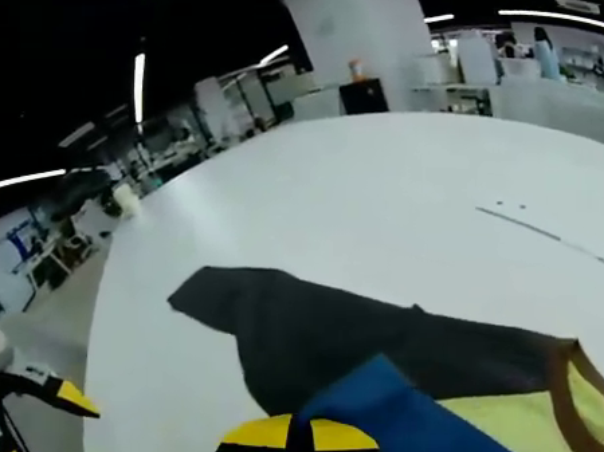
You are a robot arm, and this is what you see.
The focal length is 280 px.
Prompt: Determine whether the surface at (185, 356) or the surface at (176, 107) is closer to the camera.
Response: The surface at (185, 356)

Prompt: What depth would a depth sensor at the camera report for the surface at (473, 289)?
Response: 8.7 inches

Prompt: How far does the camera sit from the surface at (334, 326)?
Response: 9.1 inches

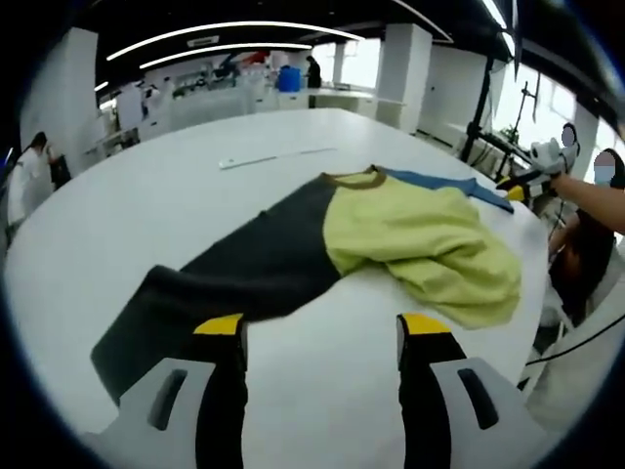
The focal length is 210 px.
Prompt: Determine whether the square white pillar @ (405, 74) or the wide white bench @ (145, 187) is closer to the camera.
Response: The wide white bench

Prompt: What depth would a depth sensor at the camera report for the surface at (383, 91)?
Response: 139.6 inches

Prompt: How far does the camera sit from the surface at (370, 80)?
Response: 157.0 inches

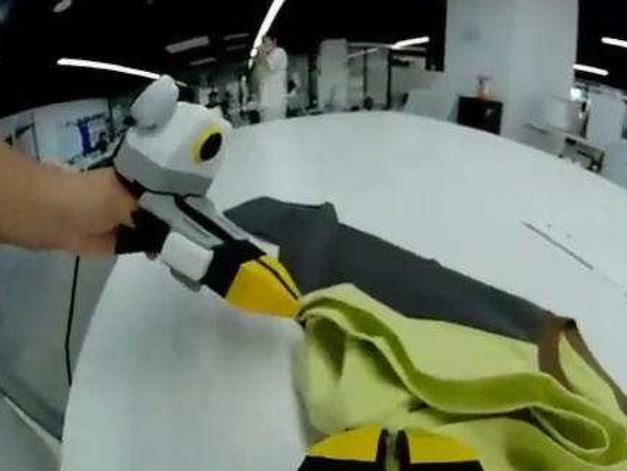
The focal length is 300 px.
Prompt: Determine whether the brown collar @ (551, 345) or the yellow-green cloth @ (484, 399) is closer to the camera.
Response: The yellow-green cloth

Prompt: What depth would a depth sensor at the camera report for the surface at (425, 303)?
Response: 9.0 inches

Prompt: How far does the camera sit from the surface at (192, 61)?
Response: 184.2 inches

